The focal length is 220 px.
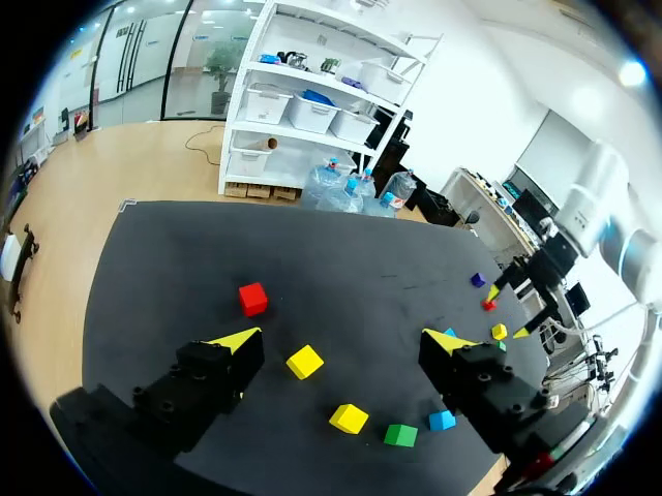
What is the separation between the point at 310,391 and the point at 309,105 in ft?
4.793

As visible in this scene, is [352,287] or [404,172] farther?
[404,172]

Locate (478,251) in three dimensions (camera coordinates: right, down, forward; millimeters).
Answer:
(537, -4, 731)

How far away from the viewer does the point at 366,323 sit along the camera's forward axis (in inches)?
13.07

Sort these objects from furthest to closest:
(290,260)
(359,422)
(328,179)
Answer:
(328,179)
(290,260)
(359,422)

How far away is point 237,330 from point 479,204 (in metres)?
3.439

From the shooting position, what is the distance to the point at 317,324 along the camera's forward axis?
299 millimetres

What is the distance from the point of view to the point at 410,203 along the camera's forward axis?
2.308 m

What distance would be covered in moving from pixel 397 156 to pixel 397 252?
1610 millimetres

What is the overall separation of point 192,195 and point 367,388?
1.669m

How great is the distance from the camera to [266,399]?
0.665ft

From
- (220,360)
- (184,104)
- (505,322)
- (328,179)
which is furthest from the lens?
(184,104)

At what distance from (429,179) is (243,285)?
2927 millimetres

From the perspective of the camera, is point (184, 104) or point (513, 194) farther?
point (513, 194)

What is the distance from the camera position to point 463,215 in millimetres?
2944

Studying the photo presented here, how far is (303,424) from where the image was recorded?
0.648ft

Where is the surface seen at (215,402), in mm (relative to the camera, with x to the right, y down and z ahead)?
(-41, 49, 49)

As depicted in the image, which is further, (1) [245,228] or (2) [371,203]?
(2) [371,203]

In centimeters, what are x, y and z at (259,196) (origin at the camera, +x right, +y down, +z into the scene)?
(-63.0, -43.0, 155.6)

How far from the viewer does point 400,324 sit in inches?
14.03

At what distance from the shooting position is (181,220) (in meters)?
0.305

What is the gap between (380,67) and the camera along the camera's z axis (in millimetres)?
1029

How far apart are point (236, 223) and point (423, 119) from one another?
2470mm
